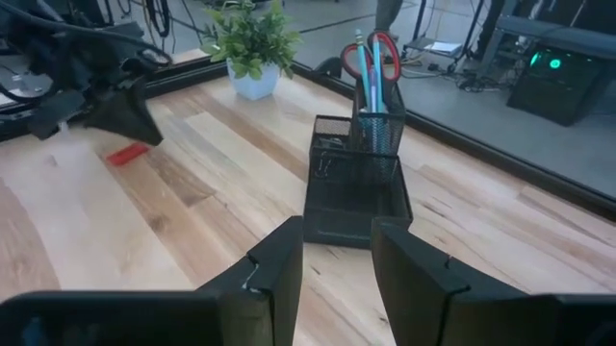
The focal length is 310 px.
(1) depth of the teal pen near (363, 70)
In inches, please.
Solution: 16
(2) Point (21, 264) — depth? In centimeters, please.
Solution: 29
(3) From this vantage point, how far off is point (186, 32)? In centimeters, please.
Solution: 290
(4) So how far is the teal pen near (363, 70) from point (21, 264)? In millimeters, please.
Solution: 417
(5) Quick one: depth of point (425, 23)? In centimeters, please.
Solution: 330
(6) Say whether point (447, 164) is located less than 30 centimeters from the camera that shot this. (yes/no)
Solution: no
